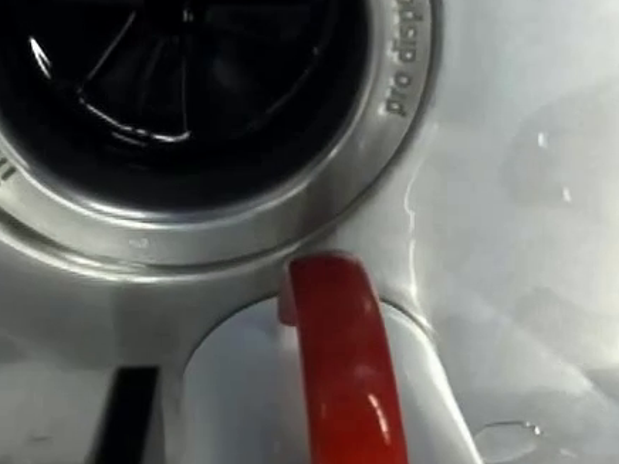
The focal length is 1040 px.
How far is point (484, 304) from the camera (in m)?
0.28
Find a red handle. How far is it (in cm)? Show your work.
Position in the image: (358, 419)
Endpoints: (307, 412), (399, 398)
Size in the image = sqrt((399 - 307)^2 + (412 - 398)^2) = 93 px
Actual size: about 1.6 cm
Distance from the camera = focal length * actual size / size in the image = 1040 * 1.6 / 93 = 17.9 cm
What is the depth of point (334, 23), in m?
0.23
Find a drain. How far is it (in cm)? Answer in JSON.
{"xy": [173, 20], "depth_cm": 24.4}
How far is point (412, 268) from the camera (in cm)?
26.7
